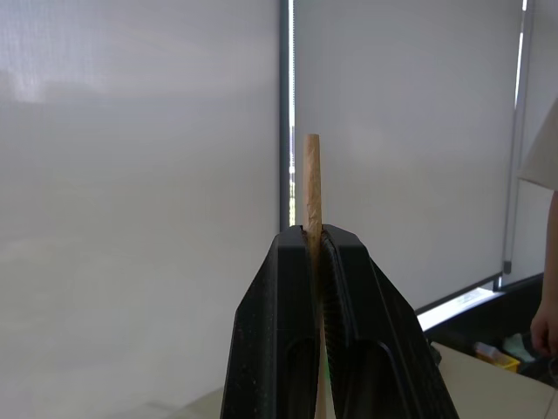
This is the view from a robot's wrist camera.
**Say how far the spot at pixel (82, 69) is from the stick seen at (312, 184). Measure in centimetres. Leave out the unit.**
57.3

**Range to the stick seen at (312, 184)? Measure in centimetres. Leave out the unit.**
9.5

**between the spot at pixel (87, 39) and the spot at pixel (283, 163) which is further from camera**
spot at pixel (283, 163)

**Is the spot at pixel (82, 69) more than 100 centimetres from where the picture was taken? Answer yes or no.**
no

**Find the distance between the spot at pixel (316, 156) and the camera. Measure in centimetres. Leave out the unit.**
10.1

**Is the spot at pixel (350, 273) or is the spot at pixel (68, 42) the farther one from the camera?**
spot at pixel (68, 42)

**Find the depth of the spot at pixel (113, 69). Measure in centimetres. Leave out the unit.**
54.8

